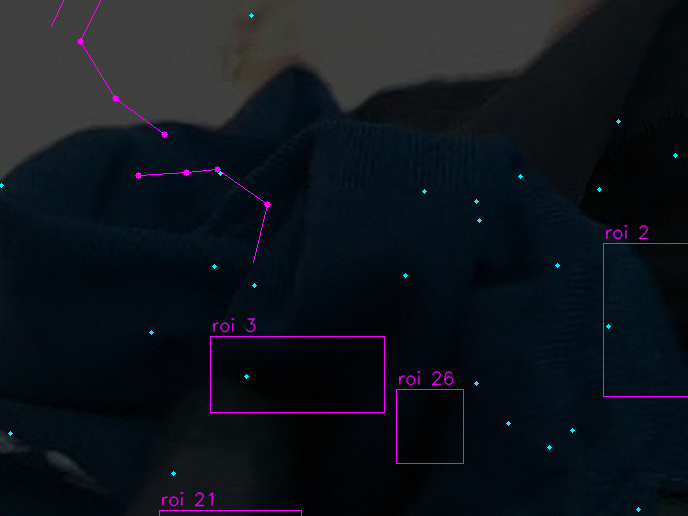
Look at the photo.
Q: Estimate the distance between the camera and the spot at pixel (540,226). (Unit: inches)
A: 3.2 inches
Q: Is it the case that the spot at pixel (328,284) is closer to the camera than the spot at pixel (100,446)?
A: yes
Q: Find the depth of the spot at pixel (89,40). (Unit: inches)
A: 15.2 inches
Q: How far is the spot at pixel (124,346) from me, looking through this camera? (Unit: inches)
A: 3.8 inches
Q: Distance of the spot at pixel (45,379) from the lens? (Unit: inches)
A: 4.0 inches
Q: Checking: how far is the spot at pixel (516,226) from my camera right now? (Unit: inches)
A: 3.3 inches
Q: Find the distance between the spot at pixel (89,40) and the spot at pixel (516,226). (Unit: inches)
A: 13.3 inches
